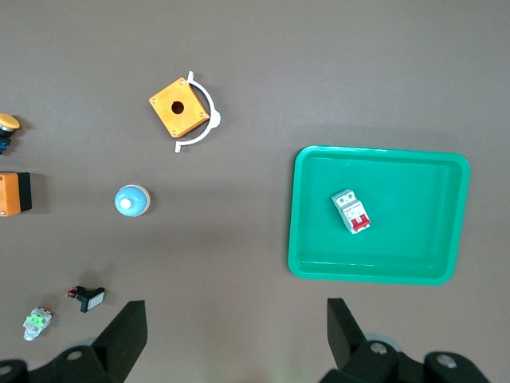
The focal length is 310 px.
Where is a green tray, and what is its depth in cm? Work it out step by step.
Pixel: (411, 193)
Opposite edges: (292, 211), (461, 220)
Span in the image = sqrt((461 - 292)^2 + (220 - 211)^2) = 169 px
True span ≈ 32.6 cm
Depth = focal length * true span / span in the image = 310 * 32.6 / 169 = 59.8 cm
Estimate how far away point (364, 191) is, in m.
0.609
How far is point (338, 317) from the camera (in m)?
0.129
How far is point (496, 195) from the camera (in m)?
0.607
